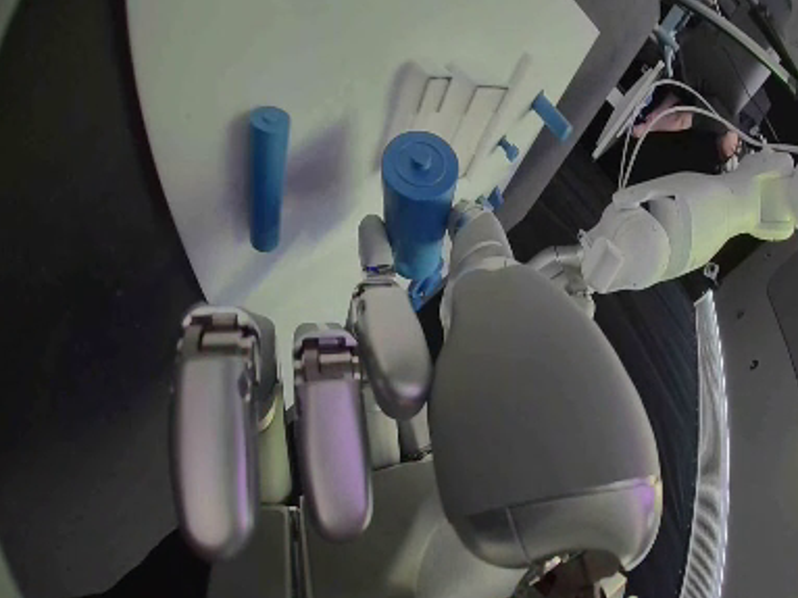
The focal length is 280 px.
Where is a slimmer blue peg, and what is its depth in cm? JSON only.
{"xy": [263, 173], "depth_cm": 8.4}
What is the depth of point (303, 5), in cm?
6.6
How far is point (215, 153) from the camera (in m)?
0.077
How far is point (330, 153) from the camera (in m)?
0.120
